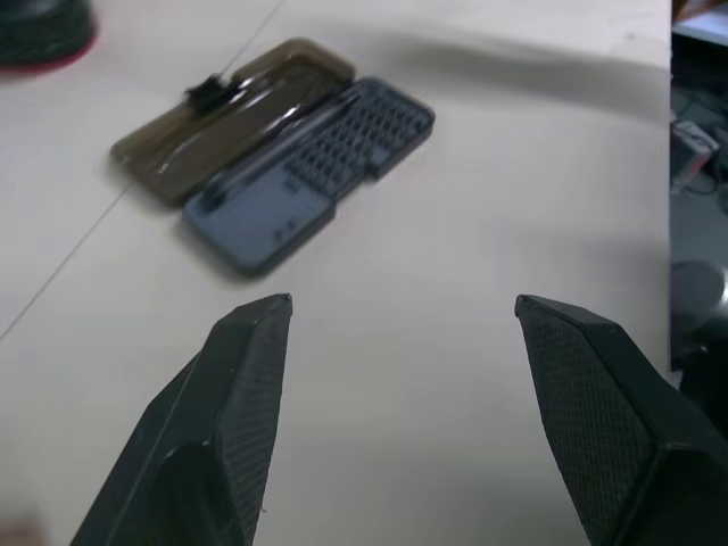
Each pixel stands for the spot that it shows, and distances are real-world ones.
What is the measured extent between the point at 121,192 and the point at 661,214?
1.257 ft

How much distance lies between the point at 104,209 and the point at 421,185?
0.741 ft

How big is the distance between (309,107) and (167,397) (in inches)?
12.98

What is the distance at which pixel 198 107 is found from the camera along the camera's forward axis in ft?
1.18

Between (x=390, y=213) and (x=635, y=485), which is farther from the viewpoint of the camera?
(x=390, y=213)

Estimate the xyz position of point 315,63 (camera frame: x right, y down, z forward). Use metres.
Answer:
(-0.043, -0.184, 0.387)

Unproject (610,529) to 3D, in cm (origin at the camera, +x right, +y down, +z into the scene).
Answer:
(3.6, 3.8, 6.5)

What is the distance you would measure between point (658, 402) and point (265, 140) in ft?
1.06

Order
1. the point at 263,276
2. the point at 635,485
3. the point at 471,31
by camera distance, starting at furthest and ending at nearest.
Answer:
the point at 471,31, the point at 263,276, the point at 635,485

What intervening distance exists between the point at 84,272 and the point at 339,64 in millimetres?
260

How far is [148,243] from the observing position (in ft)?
0.98

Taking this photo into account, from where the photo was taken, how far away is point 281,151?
0.33 metres

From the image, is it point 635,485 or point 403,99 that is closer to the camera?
point 635,485

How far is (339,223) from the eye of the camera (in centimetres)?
30.6

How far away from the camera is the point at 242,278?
284mm

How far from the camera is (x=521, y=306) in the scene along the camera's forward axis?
104 millimetres

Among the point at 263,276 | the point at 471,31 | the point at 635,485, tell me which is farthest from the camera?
the point at 471,31

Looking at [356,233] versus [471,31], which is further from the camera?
[471,31]

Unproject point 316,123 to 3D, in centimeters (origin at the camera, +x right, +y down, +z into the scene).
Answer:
(-3.7, -11.6, 34.3)

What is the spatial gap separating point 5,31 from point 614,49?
52.7cm

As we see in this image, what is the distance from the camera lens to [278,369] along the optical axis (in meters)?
0.09

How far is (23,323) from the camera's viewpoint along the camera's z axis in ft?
0.89

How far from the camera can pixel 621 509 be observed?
6.3cm
